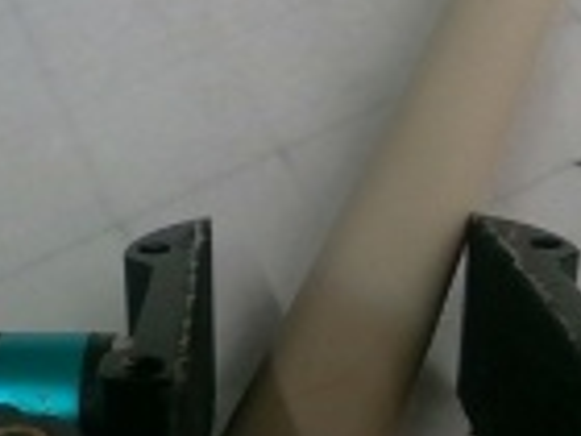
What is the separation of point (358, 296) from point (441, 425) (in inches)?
1.08

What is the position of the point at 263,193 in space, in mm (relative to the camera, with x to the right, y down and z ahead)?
(-4, -3, 122)

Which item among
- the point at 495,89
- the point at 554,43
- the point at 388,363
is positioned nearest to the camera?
the point at 388,363

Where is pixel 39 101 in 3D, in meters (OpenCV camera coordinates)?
(-0.036, -0.017, 0.128)

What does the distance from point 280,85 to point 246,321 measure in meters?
0.035

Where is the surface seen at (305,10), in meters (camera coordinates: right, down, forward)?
(0.002, -0.030, 0.133)

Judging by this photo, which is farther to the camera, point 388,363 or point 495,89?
point 495,89

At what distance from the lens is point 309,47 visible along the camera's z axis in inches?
5.15

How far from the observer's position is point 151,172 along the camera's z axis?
0.405 feet

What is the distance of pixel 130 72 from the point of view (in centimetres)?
13.0

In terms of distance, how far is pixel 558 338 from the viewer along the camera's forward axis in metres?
0.071

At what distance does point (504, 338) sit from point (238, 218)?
0.048m

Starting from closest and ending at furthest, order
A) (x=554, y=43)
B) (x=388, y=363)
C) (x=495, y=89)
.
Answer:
1. (x=388, y=363)
2. (x=495, y=89)
3. (x=554, y=43)

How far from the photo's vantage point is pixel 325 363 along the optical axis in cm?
8.8

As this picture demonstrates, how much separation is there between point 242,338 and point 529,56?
2.01 inches

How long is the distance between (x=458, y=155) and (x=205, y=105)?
0.131ft

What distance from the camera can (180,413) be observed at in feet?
0.209

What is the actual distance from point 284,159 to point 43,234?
34 millimetres

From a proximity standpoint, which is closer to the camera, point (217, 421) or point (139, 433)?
point (139, 433)

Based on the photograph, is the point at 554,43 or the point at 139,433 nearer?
the point at 139,433

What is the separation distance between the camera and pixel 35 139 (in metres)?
0.126

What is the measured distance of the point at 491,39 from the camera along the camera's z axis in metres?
0.111

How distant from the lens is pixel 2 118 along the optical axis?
0.127 meters
